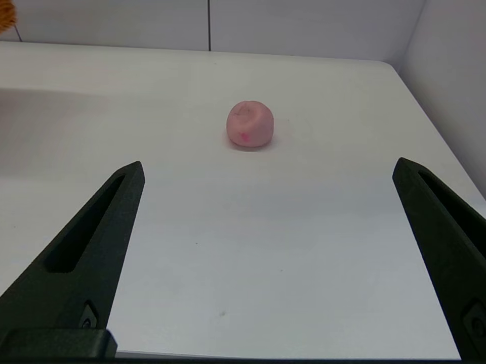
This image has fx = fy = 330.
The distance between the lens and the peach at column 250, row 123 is 40 cm.
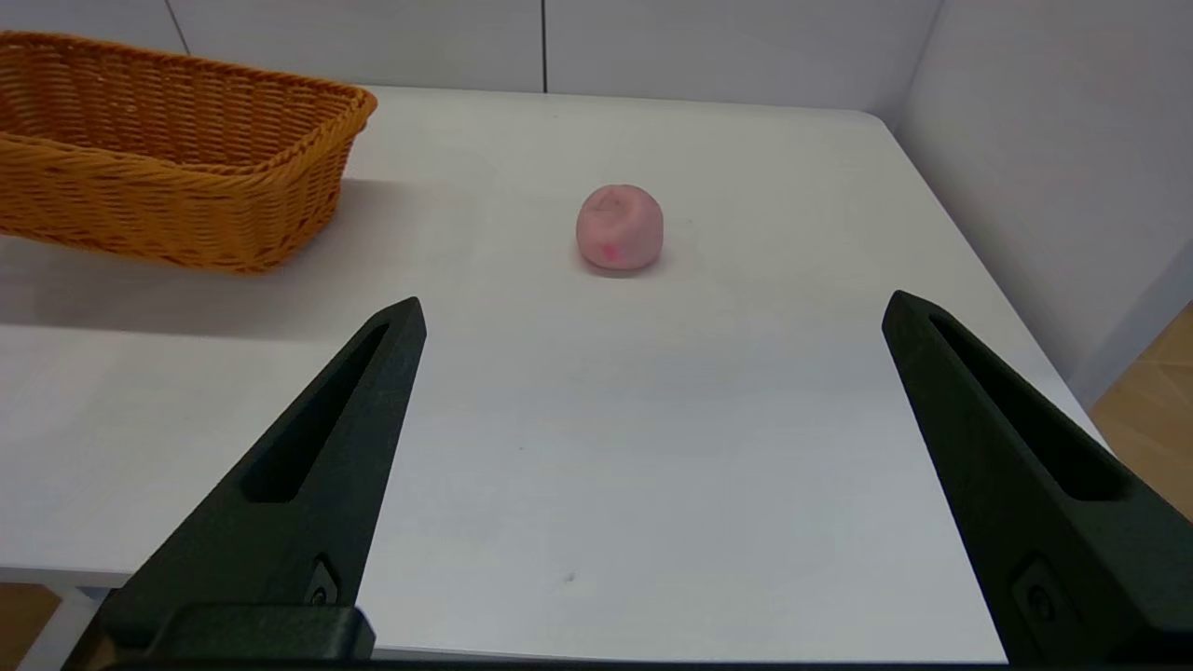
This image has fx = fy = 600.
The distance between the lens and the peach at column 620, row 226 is 40 cm.
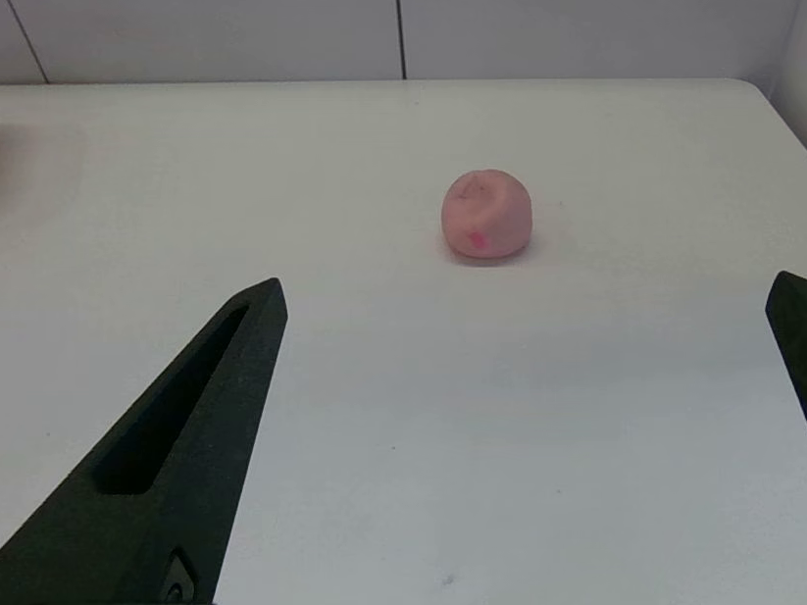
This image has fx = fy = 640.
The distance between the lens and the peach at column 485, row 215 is 41 cm.
